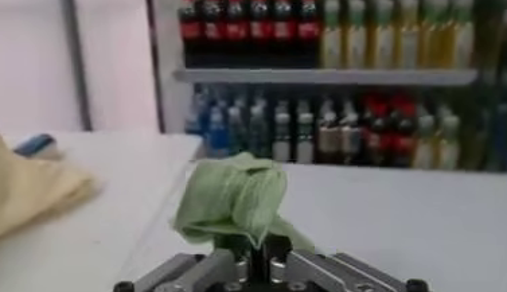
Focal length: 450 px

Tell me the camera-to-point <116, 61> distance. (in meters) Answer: Roughly 2.20 m from the viewpoint.
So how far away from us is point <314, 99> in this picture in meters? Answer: The depth is 1.56 m.
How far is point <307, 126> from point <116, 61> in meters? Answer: I'd say 1.21 m.
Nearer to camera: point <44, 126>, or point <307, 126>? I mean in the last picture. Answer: Point <307, 126>, I think.
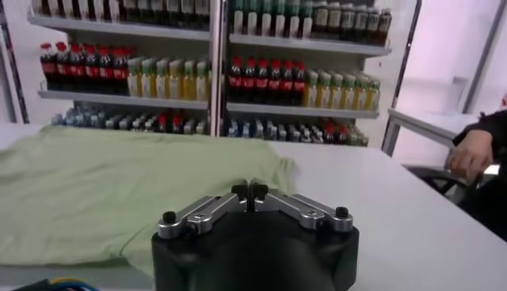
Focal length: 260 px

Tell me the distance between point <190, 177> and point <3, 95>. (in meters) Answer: Looks like 2.43 m.
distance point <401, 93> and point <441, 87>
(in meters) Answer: Estimated: 0.33 m.
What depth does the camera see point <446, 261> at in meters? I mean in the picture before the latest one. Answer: Roughly 0.42 m from the viewpoint.
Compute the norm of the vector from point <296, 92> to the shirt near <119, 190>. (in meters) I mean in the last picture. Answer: approx 1.23 m
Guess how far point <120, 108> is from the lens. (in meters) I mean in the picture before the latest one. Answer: Around 2.30 m.
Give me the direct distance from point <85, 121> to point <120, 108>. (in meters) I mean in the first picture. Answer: About 0.19 m, straight-line.
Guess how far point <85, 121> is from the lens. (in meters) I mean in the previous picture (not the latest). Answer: Depth: 2.26 m.
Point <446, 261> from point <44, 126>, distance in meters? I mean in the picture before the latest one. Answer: About 2.27 m.
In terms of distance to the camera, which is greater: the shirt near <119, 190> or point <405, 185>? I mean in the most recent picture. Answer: I'd go with point <405, 185>.
